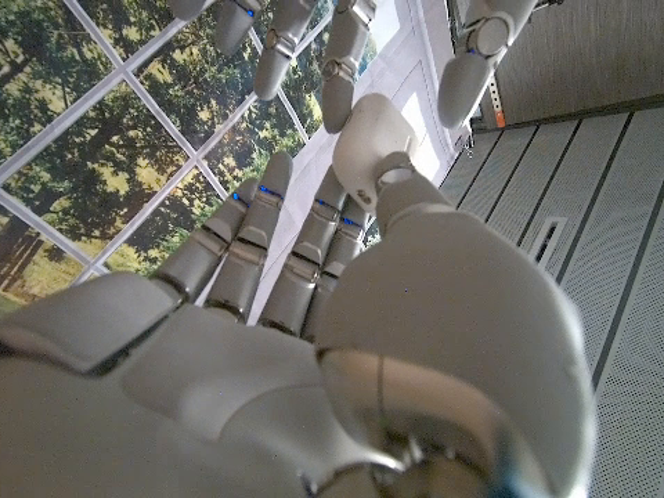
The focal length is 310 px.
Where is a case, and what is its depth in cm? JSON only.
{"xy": [370, 136], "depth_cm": 13.5}
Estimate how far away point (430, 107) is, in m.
0.860
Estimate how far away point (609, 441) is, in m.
0.984
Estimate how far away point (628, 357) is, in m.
1.063
